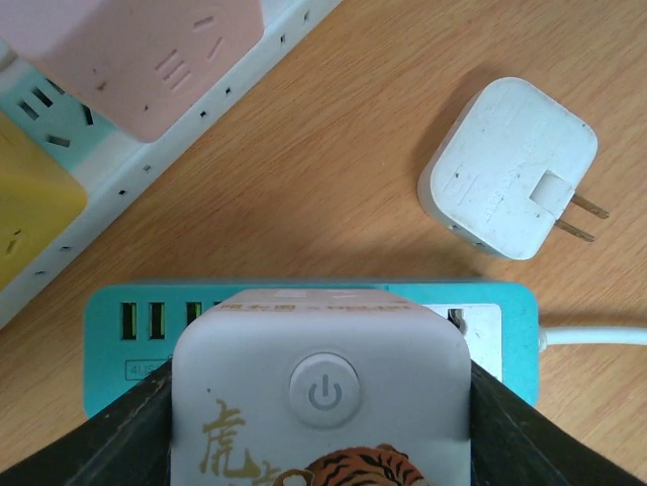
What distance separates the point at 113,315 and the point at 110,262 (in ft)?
0.12

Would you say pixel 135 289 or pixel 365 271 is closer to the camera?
pixel 135 289

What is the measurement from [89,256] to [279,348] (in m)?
0.13

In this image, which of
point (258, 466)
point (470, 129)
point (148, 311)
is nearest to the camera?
point (258, 466)

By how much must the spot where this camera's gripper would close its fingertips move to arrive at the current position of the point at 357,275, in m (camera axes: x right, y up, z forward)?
(0.015, 0.019, 0.072)

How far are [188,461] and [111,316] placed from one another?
80 millimetres

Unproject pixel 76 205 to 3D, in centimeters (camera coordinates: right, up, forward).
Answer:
(-7.9, 1.1, 12.7)

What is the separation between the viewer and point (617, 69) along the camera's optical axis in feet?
0.58

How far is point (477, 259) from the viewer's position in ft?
0.56

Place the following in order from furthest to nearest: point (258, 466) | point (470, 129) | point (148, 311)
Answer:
point (470, 129), point (148, 311), point (258, 466)

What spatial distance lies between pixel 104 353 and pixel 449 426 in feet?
0.37

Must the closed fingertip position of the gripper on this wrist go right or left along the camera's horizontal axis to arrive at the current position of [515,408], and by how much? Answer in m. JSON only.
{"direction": "right", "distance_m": 0.033}

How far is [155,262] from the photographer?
163mm

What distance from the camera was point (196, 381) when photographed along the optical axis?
70 mm

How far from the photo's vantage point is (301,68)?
168mm

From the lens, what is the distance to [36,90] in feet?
0.43

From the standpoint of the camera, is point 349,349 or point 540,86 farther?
point 540,86

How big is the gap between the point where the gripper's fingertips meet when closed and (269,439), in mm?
28

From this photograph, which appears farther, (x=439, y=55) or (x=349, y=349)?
(x=439, y=55)

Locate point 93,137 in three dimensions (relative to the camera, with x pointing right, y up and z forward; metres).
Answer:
(-0.077, 0.035, 0.133)

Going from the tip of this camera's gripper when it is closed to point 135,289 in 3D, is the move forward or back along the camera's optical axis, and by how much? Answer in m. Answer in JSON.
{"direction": "forward", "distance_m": 0.038}

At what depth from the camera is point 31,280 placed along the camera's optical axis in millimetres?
144

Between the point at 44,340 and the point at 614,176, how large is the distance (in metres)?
0.25

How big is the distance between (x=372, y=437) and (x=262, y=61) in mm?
136

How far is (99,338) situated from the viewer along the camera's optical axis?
13.2 centimetres

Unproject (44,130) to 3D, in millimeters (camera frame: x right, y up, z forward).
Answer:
(-93, 37, 132)

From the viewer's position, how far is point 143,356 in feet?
0.43
